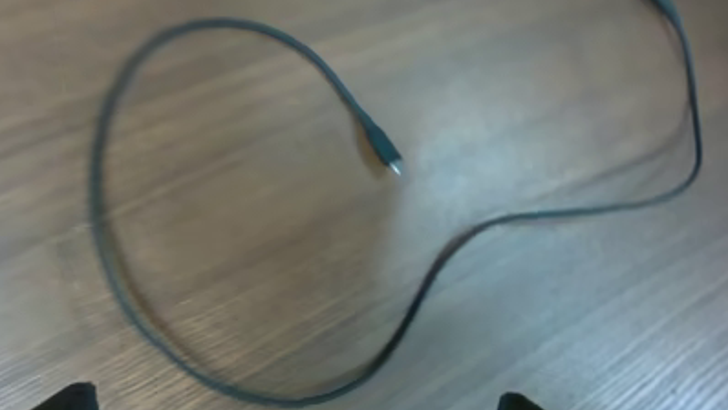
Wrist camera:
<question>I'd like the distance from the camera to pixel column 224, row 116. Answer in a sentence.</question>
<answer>Looking through the camera, pixel column 224, row 116 is about 322mm away.</answer>
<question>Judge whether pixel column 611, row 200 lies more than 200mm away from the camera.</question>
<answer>Yes.</answer>
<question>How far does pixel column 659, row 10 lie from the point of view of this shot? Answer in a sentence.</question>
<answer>The estimated depth of pixel column 659, row 10 from the camera is 501mm.</answer>
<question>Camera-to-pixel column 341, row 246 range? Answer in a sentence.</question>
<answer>In this image, the depth of pixel column 341, row 246 is roughly 344mm.</answer>
